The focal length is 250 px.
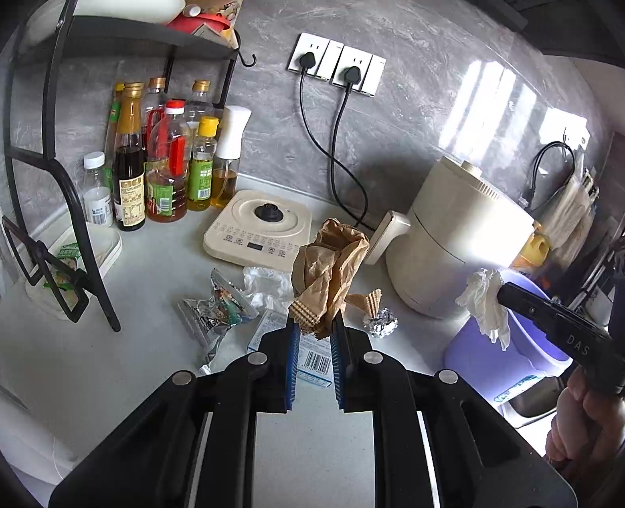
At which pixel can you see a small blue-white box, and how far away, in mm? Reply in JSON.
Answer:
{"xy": [313, 358], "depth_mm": 271}

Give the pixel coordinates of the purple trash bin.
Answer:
[513, 354]

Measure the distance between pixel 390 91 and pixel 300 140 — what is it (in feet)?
0.71

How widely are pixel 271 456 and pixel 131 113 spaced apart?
1.545 ft

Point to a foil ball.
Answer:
(380, 322)

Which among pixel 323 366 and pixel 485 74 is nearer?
pixel 323 366

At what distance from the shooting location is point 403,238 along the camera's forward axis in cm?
44.1

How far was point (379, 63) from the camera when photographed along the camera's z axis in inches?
14.15

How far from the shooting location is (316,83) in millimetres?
404

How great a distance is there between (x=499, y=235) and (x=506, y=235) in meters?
0.02

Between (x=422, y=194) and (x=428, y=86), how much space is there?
9.43 inches

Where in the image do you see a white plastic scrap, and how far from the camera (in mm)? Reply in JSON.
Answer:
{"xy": [265, 282], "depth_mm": 297}

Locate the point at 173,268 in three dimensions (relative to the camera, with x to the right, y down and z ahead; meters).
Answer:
(-0.210, 0.023, 0.331)

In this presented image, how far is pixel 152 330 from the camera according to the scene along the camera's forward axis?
0.25 metres

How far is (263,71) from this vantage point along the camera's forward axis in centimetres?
39.1

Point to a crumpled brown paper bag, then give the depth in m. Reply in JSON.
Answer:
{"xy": [331, 266], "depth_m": 0.120}

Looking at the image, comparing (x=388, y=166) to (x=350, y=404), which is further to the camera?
(x=388, y=166)

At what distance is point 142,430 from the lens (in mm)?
41

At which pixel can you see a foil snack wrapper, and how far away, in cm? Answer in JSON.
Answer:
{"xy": [217, 310], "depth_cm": 25.8}

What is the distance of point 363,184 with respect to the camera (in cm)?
52.7

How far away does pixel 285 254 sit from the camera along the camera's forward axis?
1.303 feet

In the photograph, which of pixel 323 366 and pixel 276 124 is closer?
pixel 323 366

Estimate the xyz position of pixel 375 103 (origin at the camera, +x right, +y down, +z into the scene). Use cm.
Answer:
(12.8, -30.1, 41.9)
